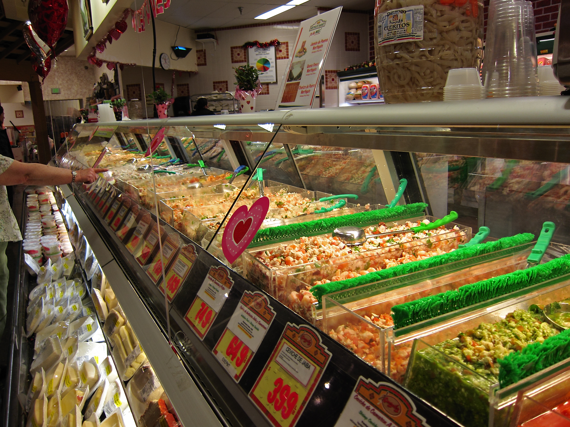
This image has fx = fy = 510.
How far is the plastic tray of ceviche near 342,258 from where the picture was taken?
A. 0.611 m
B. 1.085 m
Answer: B.
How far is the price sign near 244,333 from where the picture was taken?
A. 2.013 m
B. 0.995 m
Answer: B.
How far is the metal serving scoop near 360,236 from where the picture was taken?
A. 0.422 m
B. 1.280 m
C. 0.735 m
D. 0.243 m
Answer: B.
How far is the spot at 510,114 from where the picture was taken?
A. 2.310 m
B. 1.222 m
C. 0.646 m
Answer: C.
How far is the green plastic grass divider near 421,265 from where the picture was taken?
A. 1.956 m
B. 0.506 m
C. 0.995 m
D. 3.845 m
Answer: C.
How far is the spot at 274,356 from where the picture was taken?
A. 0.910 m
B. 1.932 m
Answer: A.
